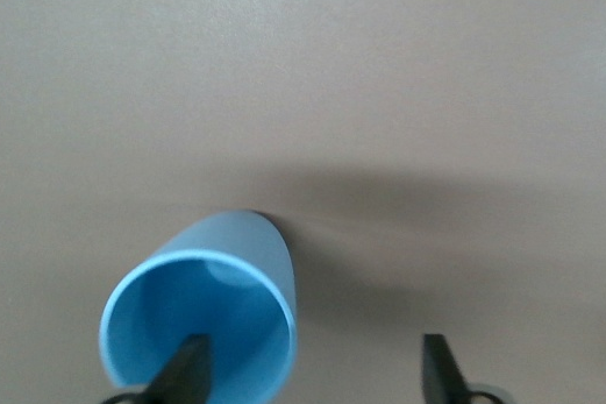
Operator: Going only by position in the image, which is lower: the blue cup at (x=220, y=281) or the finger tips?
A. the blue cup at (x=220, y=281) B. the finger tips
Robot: B.
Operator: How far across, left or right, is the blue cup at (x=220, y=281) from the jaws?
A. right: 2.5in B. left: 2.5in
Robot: B.
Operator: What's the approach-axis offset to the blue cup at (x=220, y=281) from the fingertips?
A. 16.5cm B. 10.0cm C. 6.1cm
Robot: B.
